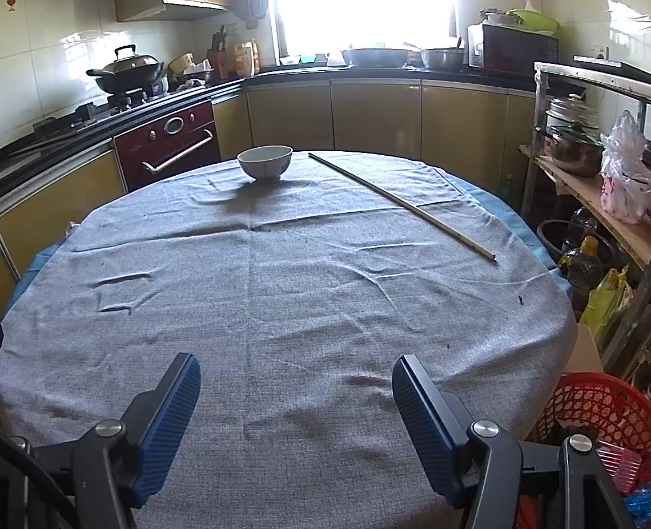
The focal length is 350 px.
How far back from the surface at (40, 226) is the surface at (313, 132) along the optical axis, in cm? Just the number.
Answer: 104.6
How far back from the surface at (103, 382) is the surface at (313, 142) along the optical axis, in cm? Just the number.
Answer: 136.7
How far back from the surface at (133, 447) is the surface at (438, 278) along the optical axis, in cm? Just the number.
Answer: 34.7
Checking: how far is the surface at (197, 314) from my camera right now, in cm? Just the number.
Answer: 37.7
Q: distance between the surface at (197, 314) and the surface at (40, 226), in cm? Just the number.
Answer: 54.4
